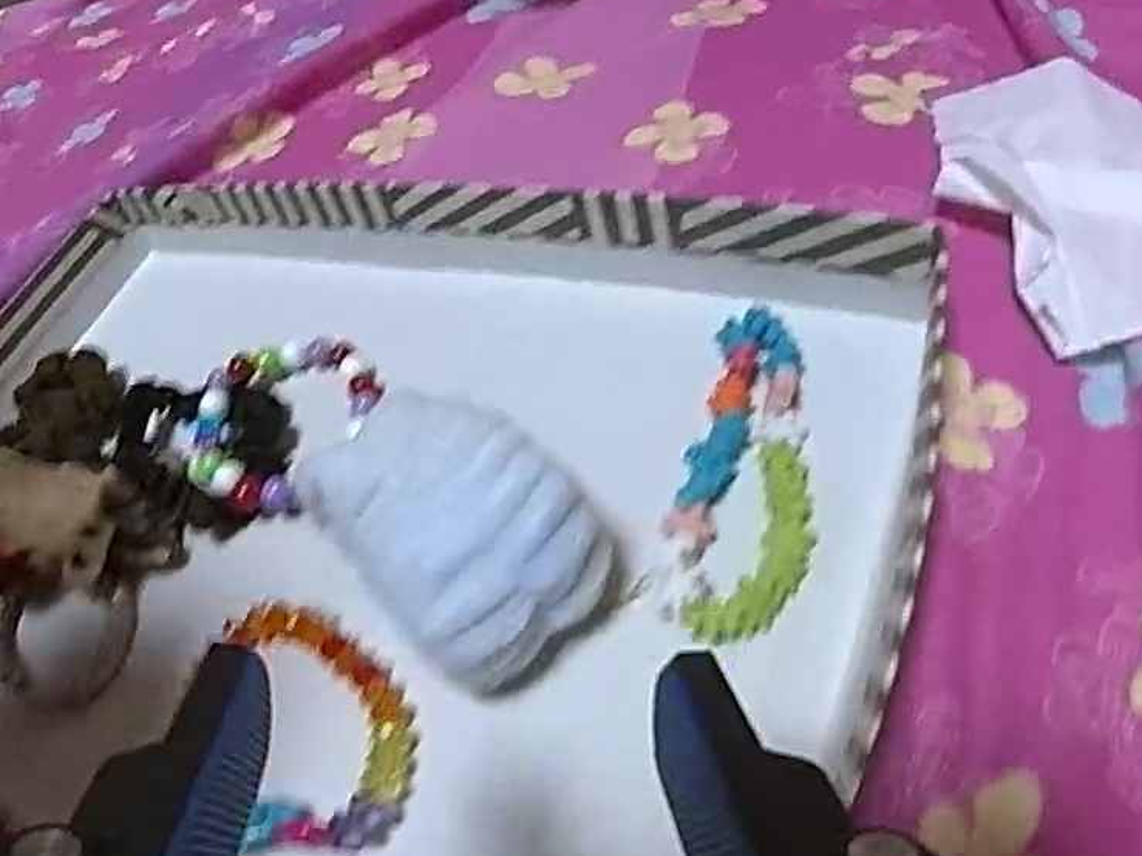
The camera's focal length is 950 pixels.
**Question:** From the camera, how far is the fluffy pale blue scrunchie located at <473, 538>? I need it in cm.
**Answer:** 19.9 cm

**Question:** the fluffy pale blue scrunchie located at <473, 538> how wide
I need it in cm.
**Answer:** 4.8 cm

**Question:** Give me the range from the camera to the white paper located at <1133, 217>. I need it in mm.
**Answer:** 225 mm

